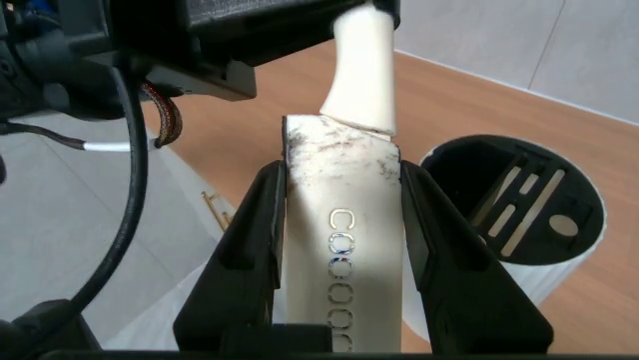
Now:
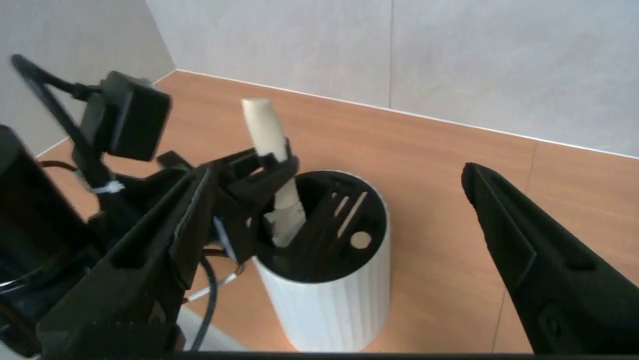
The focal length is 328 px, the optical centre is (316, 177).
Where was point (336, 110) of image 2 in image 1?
[459, 81]
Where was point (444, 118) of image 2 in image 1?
[601, 108]
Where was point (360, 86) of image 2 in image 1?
[498, 57]
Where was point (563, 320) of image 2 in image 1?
on the gripper
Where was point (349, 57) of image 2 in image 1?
[495, 20]
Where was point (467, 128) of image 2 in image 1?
[630, 124]
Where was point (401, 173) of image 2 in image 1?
hidden
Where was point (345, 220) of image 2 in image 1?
[536, 197]
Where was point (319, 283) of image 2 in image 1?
[512, 265]
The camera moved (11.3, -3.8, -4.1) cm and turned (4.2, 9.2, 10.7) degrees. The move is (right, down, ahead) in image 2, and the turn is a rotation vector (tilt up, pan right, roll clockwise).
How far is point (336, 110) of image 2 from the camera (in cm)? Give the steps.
Same point in image 1: (459, 81)
Lens distortion: small
Without the rotation = (459, 81) rotated by (-4.2, -9.2, -10.7) degrees = (382, 92)
Disparity in x = 382 − 336 = 46 px
Pixels from centre = 382 − 316 = 66 px
Depth = (focal length × move right − pixels from centre × move ahead) ÷ disparity = (328 × 11.3 − 66 × (-4.1)) ÷ 46 = (3706.4 − (-270.6)) ÷ 46 = 3977 ÷ 46 = 86.5 cm
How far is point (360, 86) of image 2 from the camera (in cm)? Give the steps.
Same point in image 1: (498, 57)
Lens distortion: small
Without the rotation = (498, 57) rotated by (-4.2, -9.2, -10.7) degrees = (411, 66)
Disparity in x = 411 − 360 = 51 px
Pixels from centre = 411 − 316 = 95 px
Depth = (focal length × move right − pixels from centre × move ahead) ÷ disparity = (328 × 11.3 − 95 × (-4.1)) ÷ 51 = (3706.4 − (-389.5)) ÷ 51 = 4095.9 ÷ 51 = 80.3 cm
